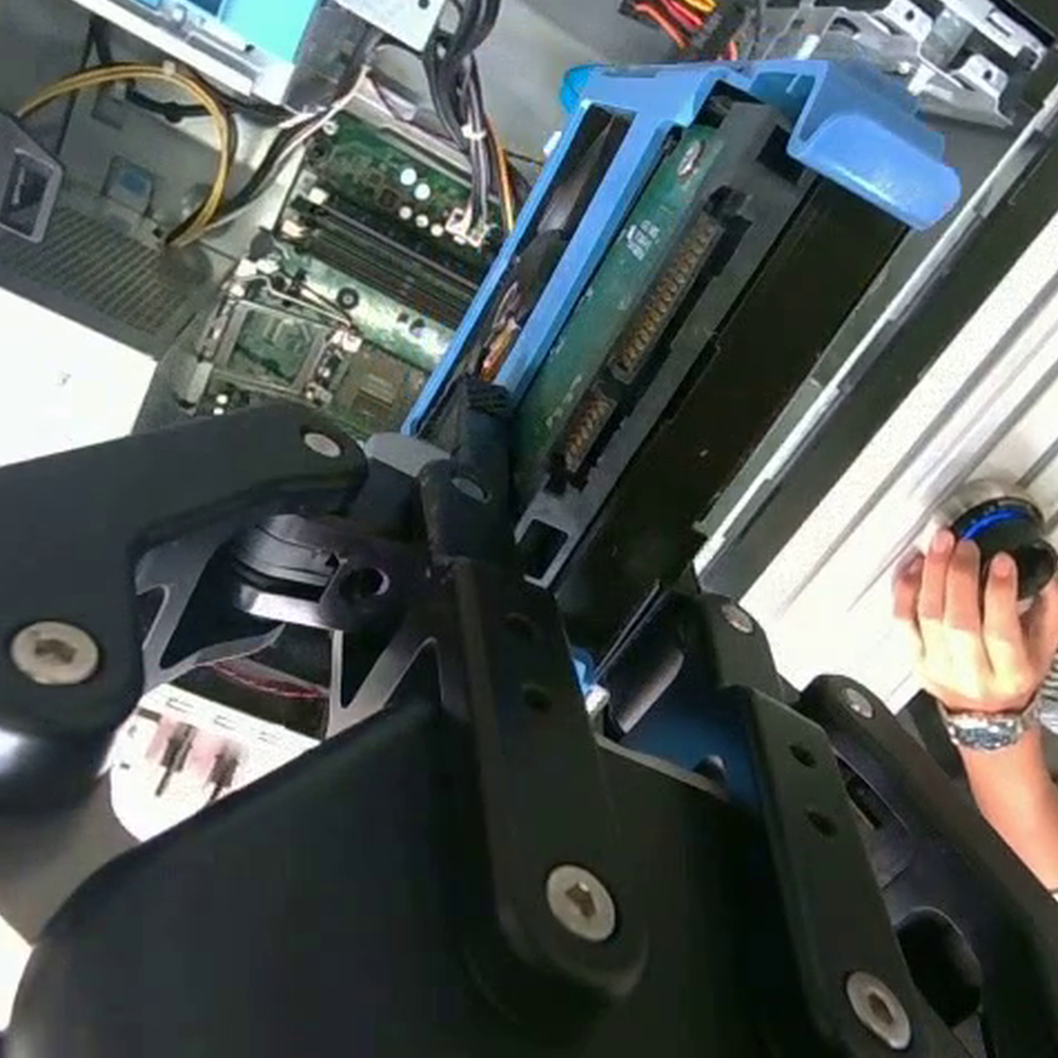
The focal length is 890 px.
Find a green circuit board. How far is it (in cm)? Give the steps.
Position in the image: (640, 283)
Edges: (522, 487), (722, 139)
Span in the image = √((722 − 522)² + (487 − 139)²) = 401 px
True span ≈ 5.5 cm
Depth = focal length × true span ÷ span in the image = 890 × 5.5 ÷ 401 = 12.2 cm
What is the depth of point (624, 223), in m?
0.144
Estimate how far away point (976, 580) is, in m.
0.533
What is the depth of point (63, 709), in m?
0.064
